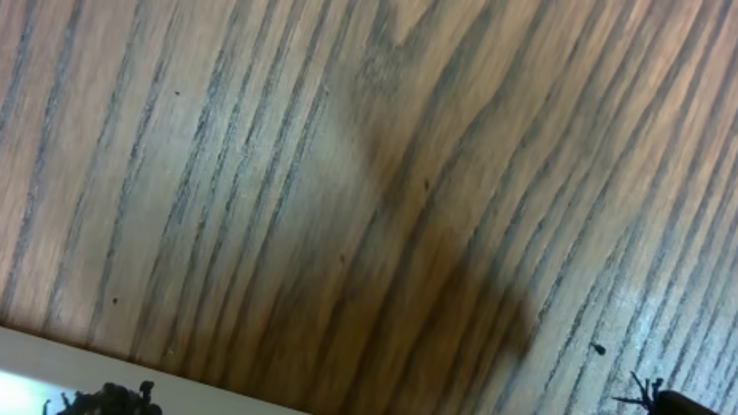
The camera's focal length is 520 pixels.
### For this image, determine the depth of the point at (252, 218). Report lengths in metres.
Looks like 0.118 metres.

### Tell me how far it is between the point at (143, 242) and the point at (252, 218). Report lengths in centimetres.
About 2.5 centimetres.

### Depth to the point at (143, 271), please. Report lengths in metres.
It's 0.119 metres away.

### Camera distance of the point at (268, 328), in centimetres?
12.0 centimetres or so.

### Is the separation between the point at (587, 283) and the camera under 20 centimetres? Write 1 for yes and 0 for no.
1

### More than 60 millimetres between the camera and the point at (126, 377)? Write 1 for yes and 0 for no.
1

